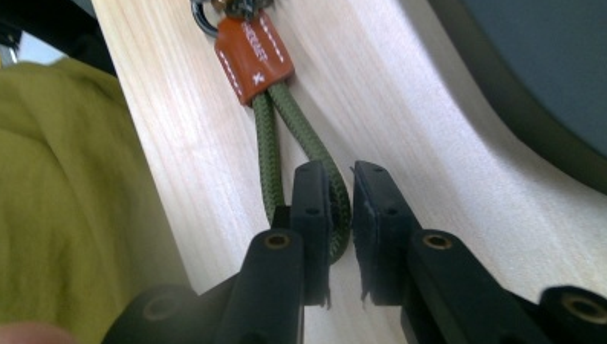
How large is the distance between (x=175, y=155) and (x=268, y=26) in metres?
0.07

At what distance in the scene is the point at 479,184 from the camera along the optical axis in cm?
10.9

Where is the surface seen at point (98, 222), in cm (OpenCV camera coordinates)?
(-11.7, 2.9, 19.1)

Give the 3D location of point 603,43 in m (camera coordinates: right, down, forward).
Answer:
(0.088, -0.038, 0.095)

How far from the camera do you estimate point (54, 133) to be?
210 millimetres

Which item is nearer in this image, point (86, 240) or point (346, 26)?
point (346, 26)

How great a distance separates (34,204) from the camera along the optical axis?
0.20m

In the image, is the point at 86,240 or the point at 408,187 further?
the point at 86,240

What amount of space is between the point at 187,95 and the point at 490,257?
0.13 m

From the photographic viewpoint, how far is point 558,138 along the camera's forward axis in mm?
83

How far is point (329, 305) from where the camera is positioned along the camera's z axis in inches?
4.96

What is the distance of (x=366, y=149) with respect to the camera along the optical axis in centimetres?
12.1

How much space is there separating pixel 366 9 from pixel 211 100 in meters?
0.07

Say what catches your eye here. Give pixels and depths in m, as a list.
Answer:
- yellow-green sleeve (54, 199): 0.199 m

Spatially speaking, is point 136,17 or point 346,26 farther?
point 136,17

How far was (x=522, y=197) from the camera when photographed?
0.10m

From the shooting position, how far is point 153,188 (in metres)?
0.20

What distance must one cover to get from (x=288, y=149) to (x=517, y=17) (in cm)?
8.9
